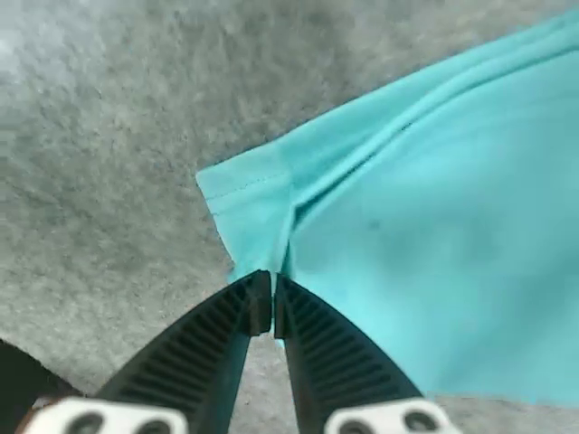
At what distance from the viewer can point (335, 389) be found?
0.085 m

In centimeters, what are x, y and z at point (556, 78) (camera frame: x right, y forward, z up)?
(8.9, 14.1, 4.8)

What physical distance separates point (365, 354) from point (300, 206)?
80 millimetres

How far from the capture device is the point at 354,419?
73 mm

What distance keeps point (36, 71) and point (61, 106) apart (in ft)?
0.046

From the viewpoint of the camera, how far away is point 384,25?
0.450 feet

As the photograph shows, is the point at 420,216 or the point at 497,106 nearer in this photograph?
the point at 497,106

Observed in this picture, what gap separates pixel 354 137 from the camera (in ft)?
0.492

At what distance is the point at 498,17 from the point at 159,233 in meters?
0.157

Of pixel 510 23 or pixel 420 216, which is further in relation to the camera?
pixel 420 216

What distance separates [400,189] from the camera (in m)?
0.159

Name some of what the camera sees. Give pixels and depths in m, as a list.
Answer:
- teal shirt (433, 245): 0.172 m

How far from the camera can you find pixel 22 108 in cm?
15.5

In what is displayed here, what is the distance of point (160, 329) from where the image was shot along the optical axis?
0.217 meters

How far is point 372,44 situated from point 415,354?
0.147 m

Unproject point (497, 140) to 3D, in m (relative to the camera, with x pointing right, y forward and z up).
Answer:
(0.072, 0.148, 0.028)

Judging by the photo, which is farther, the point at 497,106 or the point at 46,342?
the point at 46,342

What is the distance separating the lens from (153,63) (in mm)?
147
